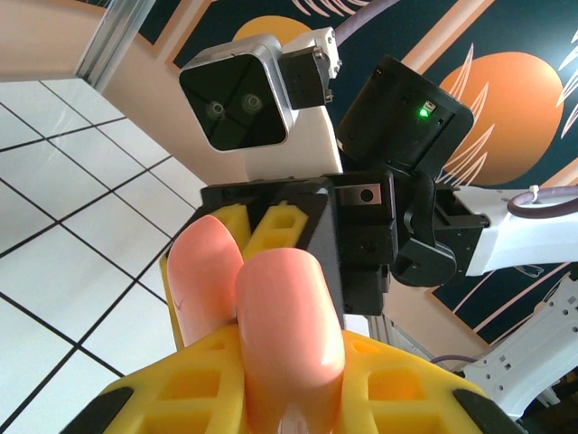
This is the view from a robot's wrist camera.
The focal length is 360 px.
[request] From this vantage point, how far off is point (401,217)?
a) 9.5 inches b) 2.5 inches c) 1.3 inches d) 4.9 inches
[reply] a
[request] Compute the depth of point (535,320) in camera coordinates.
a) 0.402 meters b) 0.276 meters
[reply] a
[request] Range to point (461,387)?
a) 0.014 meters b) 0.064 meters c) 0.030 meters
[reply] b
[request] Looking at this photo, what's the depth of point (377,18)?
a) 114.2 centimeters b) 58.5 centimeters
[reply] b
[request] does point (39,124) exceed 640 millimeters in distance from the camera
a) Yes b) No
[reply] b
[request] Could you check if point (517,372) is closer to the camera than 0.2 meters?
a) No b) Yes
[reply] a
